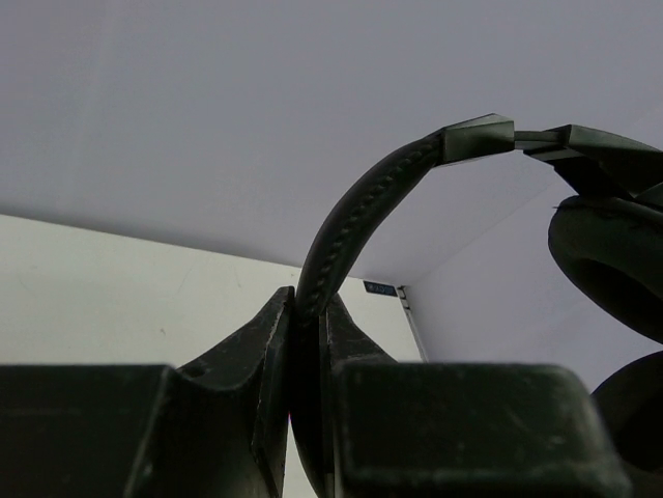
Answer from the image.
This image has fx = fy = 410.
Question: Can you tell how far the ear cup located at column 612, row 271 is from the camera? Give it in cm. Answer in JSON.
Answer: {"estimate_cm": 15.0}

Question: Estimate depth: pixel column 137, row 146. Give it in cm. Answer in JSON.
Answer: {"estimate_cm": 56.1}

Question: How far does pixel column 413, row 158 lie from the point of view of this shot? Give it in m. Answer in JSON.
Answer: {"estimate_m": 0.119}

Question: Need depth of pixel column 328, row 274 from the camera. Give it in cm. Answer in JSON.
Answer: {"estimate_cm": 11.6}

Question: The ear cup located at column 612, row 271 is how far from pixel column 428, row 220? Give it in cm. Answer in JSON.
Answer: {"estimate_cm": 72.6}

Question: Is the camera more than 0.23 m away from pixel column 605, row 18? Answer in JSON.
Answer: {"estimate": true}

